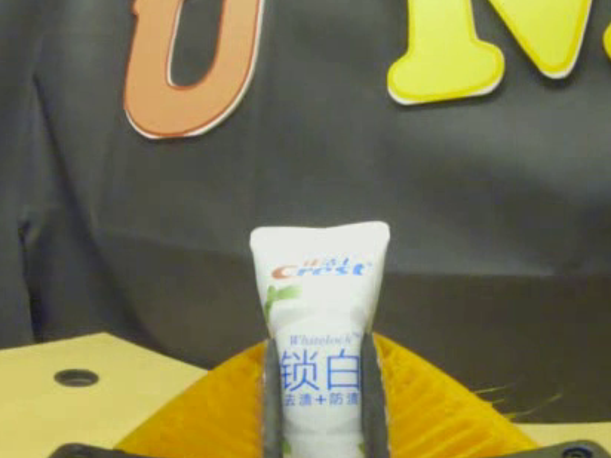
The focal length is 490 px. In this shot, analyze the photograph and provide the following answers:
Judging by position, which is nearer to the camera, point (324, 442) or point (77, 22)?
point (324, 442)

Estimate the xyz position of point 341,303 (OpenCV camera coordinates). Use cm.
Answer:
(1.1, 2.7, 15.0)

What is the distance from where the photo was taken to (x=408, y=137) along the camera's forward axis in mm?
391

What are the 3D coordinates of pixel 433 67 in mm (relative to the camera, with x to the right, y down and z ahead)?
(113, -158, 382)

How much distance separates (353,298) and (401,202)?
0.251 m

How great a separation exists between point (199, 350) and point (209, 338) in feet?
0.096

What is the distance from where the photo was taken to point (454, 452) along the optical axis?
3.45 inches

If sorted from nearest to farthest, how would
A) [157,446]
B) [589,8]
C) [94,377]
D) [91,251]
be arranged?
[157,446], [589,8], [94,377], [91,251]

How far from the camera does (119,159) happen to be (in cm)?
66.4

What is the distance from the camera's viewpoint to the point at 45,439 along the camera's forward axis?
1.062 feet

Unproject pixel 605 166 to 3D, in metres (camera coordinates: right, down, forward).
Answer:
(0.217, -0.041, 0.293)

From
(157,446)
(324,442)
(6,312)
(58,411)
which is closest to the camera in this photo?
(157,446)

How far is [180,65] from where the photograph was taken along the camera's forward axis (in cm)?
59.6

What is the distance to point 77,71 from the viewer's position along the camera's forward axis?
0.737 meters

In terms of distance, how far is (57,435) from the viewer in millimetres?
337

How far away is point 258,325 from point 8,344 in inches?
29.06

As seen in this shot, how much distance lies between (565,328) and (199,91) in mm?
501

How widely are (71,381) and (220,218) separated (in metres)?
0.269

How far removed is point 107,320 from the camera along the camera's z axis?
2.133 feet

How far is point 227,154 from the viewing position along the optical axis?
517 mm

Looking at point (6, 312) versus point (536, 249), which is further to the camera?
point (6, 312)

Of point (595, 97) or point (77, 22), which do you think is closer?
point (595, 97)

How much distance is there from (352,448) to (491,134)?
309mm
